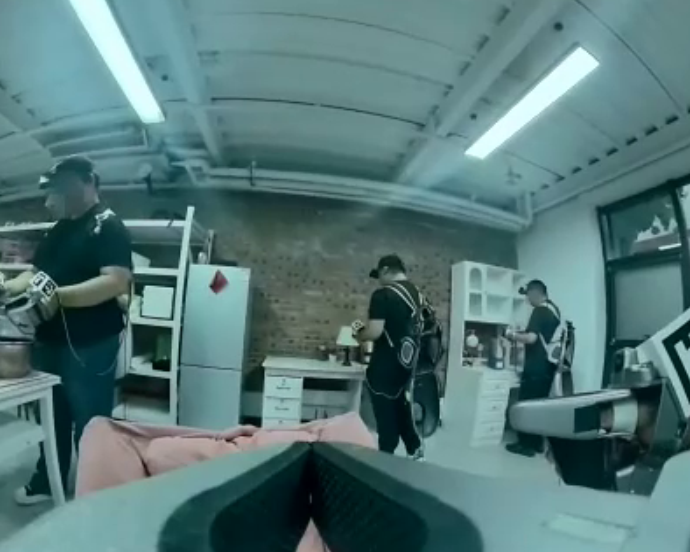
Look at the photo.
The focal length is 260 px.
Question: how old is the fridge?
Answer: Can't tell from the photo.

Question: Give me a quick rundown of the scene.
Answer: Three people in dark tops and caps are standing at separate work surfaces in a room with long ceiling lights. Behind them are white shelves, a fridge and a small desk with a lamp. Pink fabric and dark gripper parts fill the bottom of the view.

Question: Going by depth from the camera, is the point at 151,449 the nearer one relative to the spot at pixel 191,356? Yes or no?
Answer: Yes

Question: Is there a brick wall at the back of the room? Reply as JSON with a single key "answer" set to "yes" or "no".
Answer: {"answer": "yes"}

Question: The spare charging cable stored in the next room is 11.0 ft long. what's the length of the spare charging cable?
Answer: 11.0 ft

